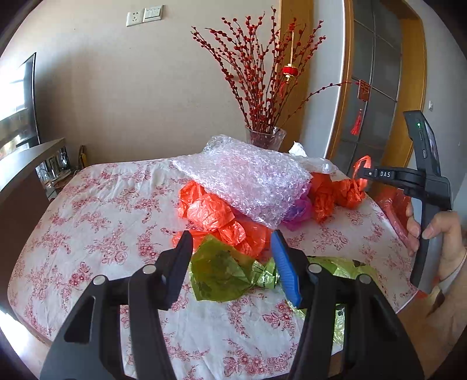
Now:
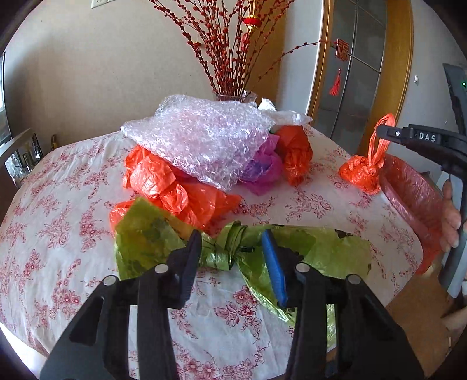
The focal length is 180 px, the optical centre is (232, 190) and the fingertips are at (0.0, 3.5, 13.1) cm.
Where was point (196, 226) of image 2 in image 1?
[251, 255]
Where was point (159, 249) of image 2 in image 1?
[220, 273]
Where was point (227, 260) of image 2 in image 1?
[273, 281]
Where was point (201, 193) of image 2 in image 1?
[254, 229]
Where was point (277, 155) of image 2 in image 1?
[309, 199]
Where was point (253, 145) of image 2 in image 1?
[295, 194]
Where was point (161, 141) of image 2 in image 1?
[219, 183]
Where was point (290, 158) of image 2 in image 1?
[318, 201]
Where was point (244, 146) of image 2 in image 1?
[288, 195]
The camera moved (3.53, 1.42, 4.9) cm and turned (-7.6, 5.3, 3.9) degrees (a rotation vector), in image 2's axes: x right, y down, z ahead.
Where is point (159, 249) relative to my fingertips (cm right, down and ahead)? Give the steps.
In image 1: (220, 273)
Lens distortion: too large to triangulate
Depth by eye: about 12.1 cm
Right of the camera: about -5.4 cm
Down from the camera: about 4.4 cm
From the fingertips = (right, down, depth) - fingertips = (-5.4, 4.4, 12.1) - (0.0, 3.5, 13.1) = (-5.4, 0.9, -1.0) cm
Between the fingers? no
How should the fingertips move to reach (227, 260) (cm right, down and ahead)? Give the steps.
In image 1: (273, 281)
Lens distortion: too large to triangulate
Depth by eye: about 12.1 cm
Right of the camera: about -0.4 cm
Down from the camera: about 4.9 cm
From the fingertips = (right, down, depth) - fingertips = (-0.4, 4.9, 12.1) - (0.0, 3.5, 13.1) = (-0.4, 1.4, -1.0) cm
Between the fingers? maybe
